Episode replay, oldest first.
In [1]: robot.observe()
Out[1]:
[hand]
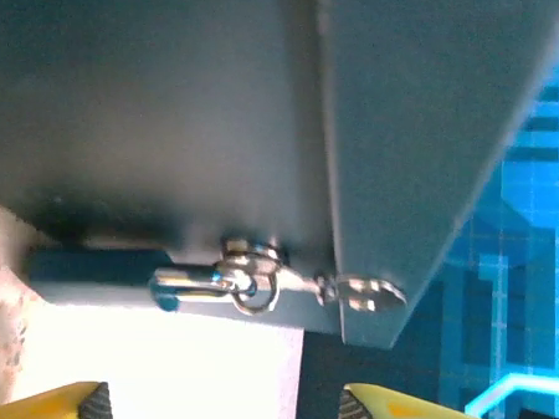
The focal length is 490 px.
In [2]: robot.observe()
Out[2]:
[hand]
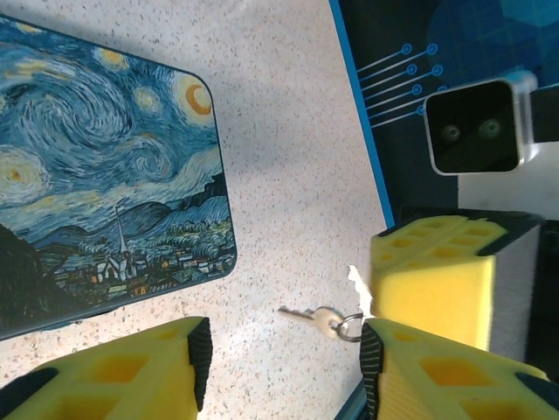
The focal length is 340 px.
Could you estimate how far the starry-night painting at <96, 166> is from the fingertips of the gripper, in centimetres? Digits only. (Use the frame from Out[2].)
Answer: 12.0
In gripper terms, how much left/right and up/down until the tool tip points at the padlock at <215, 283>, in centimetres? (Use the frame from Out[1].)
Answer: left by 0.1, then up by 2.7
